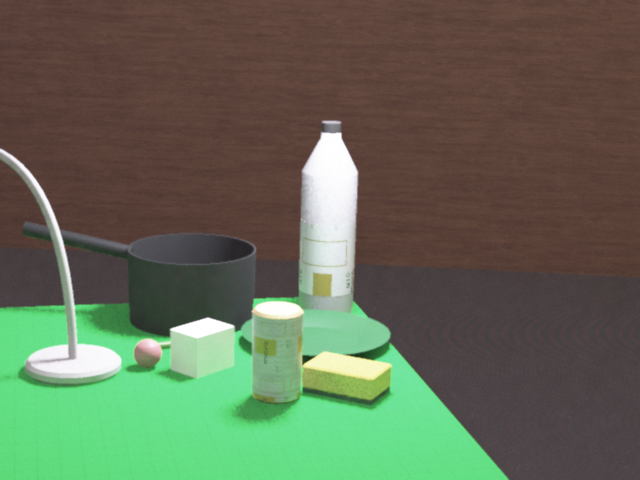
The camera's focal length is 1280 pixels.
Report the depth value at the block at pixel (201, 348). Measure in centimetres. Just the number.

175

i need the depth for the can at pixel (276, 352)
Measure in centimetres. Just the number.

165

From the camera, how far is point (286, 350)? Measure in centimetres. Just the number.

165

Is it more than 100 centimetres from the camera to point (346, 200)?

yes

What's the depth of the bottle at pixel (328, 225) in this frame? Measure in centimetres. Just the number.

199

